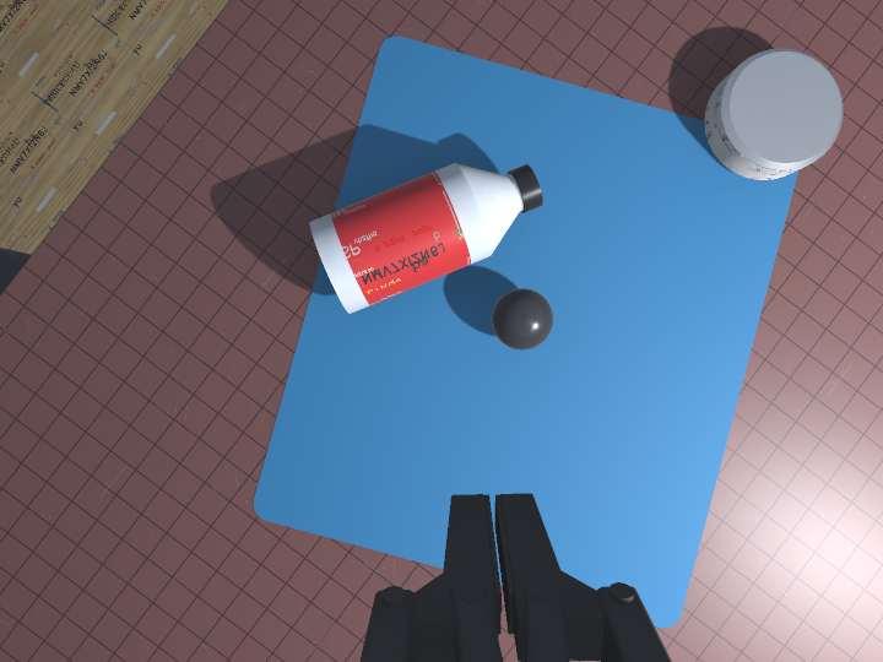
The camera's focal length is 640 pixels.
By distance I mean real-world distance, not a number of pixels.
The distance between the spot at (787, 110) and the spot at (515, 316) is 235 millimeters.
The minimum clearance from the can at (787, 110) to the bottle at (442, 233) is 137 millimeters.
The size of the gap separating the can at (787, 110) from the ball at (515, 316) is 166 millimeters.
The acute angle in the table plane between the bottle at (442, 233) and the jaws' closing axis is 21°.
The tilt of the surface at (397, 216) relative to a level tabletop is 16°.
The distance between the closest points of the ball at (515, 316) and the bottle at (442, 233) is 28 millimeters.
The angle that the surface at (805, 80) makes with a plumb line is 90°.
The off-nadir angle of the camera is 1°.
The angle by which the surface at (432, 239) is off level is 23°.
